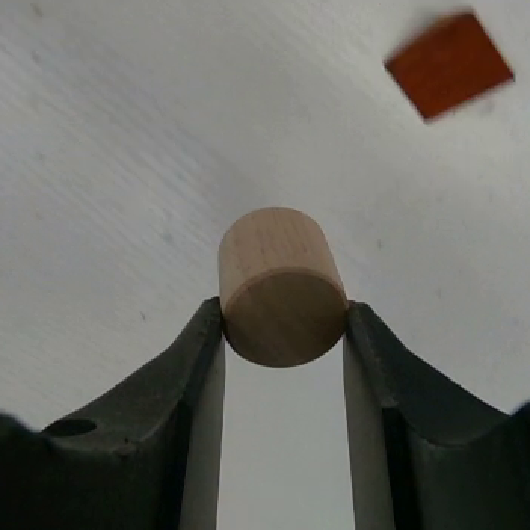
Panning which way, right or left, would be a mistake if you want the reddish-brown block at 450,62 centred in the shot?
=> left
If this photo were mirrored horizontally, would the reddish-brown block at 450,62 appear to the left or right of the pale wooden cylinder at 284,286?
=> left
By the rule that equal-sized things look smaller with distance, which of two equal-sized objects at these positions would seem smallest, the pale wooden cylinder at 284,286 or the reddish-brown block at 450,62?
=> the reddish-brown block
